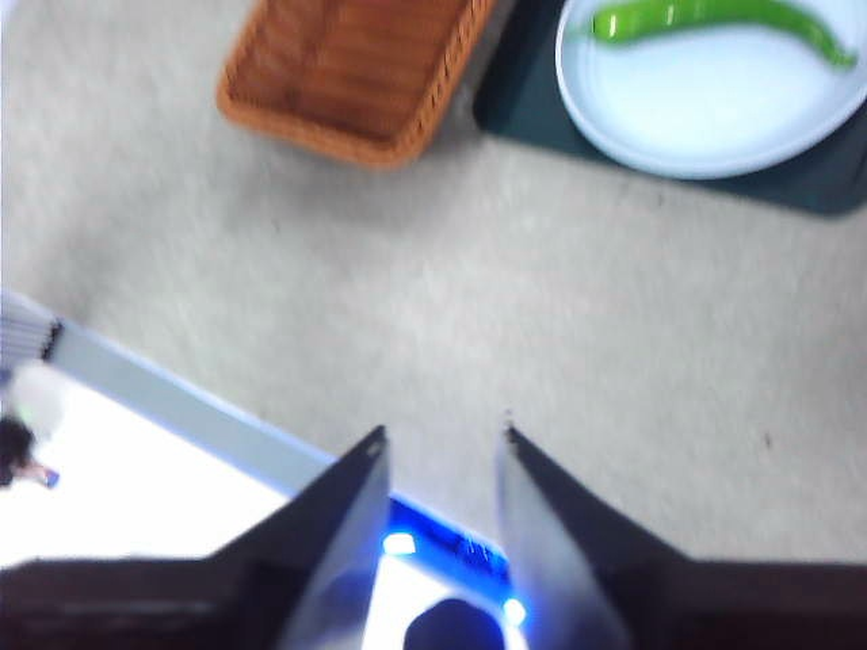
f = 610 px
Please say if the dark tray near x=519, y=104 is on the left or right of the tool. That's right.
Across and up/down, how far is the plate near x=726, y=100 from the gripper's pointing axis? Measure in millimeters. The sideways and vertical offset from the gripper's axis to the plate near x=726, y=100 is 182 millimeters right and 63 millimeters up.
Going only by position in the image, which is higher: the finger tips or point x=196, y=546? The finger tips are higher in the image.
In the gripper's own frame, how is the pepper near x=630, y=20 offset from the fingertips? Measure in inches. Go 4.9 inches right, 4.4 inches up and 13.4 inches forward.
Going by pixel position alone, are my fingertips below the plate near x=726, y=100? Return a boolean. True.
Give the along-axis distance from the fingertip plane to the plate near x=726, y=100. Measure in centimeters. The plate near x=726, y=100: 30.4 centimeters.
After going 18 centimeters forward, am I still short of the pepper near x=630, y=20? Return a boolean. true
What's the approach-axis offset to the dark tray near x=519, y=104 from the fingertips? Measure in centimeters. Something like 35.9 centimeters.
